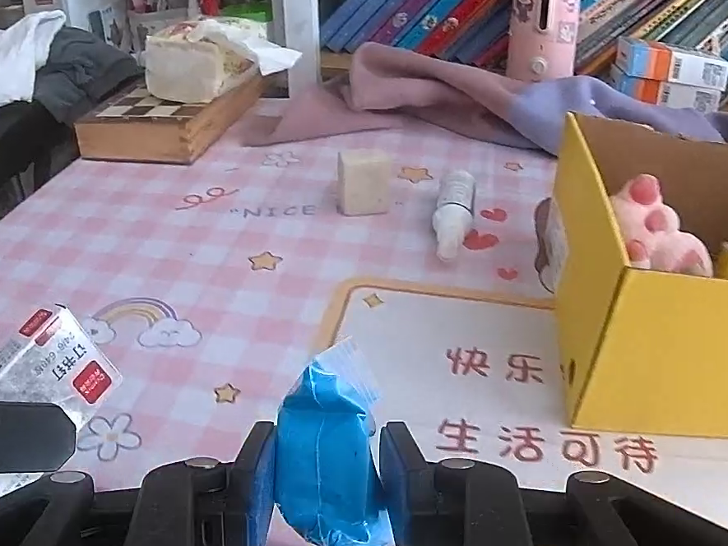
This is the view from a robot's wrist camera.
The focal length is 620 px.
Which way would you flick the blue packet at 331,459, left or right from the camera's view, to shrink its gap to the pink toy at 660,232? right
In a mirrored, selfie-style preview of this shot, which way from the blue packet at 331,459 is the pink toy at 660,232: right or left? left
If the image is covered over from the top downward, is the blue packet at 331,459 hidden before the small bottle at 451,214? no
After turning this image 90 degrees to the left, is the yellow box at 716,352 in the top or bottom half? top
